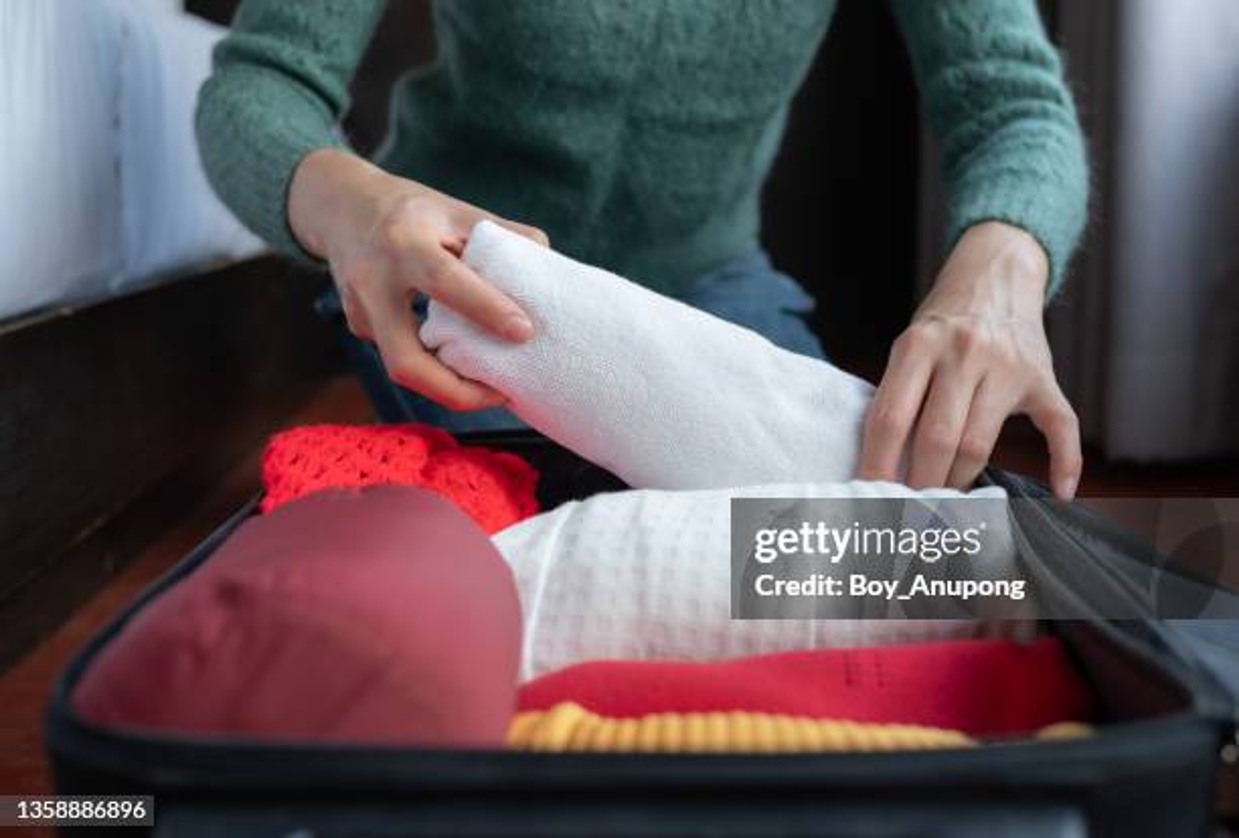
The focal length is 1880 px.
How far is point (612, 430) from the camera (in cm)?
123.9
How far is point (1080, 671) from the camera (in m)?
0.959
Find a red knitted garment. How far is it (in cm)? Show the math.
Position in the image: (843, 687)
Endpoints: (523, 687), (1086, 687)
Size in pixels = 1086 - 523 = 563 px
Actual size ≈ 29.3 cm
Depth = focal length * actual size / size in pixels = 1880 * 29.3 / 563 = 97.8 cm
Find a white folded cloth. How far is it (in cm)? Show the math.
Position in the image: (689, 575)
Endpoints: (519, 588), (1009, 563)
Size in pixels = sqrt((1009 - 519)^2 + (588 - 563)^2) = 491 px
Actual size ≈ 27.7 cm
Depth = focal length * actual size / size in pixels = 1880 * 27.7 / 491 = 106.1 cm
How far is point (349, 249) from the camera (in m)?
1.316
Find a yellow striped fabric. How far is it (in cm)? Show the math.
Position in the image: (715, 735)
Endpoints: (509, 731), (974, 739)
Size in pixels = sqrt((974 - 509)^2 + (739 - 731)^2) = 465 px
Actual size ≈ 22.2 cm
Depth = focal length * actual size / size in pixels = 1880 * 22.2 / 465 = 89.8 cm
